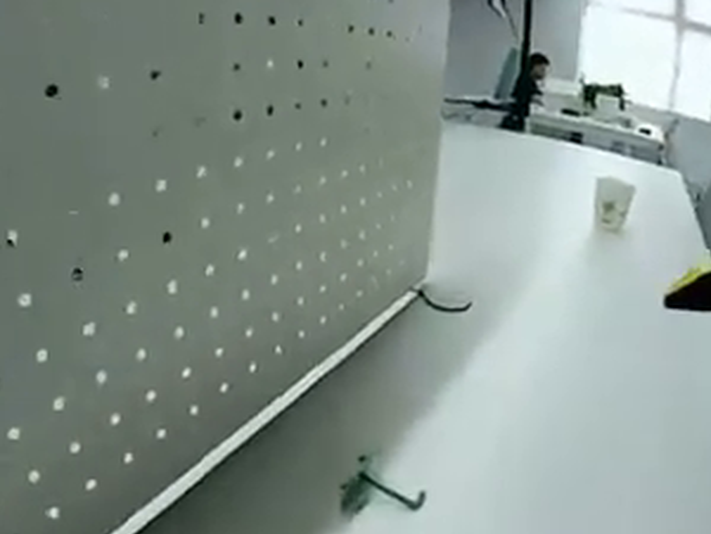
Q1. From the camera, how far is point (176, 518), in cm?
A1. 25.0 centimeters.

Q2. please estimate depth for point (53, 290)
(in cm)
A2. 17.9 centimeters.

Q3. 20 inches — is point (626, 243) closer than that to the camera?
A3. No.

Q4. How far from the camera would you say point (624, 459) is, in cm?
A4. 29.9 centimeters.

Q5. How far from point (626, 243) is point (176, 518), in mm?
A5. 748 millimeters.

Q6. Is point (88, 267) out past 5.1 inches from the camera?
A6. Yes.

